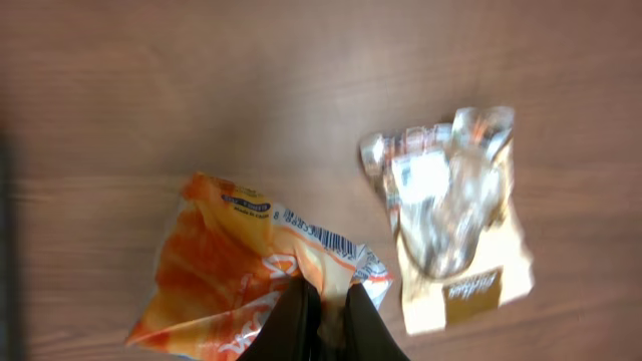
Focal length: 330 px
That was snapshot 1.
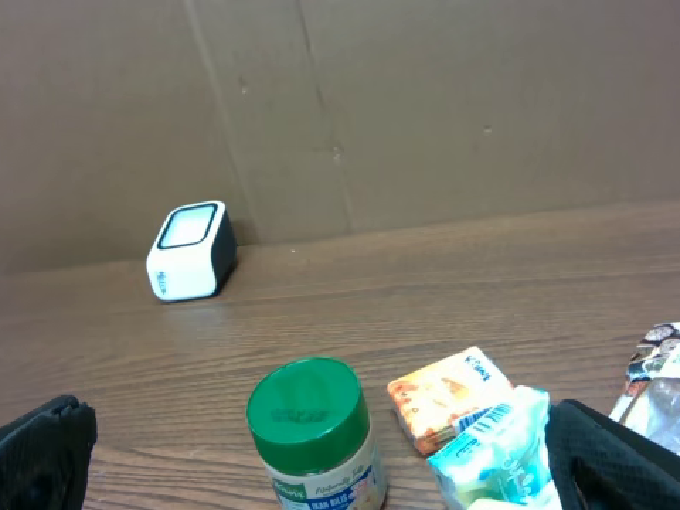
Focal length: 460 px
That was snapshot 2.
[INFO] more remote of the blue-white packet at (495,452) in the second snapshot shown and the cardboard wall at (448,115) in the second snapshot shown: The cardboard wall
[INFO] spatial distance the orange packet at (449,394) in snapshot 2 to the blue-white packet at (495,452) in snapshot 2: 7 centimeters
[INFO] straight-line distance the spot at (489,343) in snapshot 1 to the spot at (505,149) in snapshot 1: 23 centimeters
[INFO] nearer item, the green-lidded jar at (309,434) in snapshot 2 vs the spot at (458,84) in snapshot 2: The green-lidded jar at (309,434) in snapshot 2
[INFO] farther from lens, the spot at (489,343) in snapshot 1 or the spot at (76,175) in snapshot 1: The spot at (489,343) in snapshot 1
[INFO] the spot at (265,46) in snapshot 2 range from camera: 56 centimeters
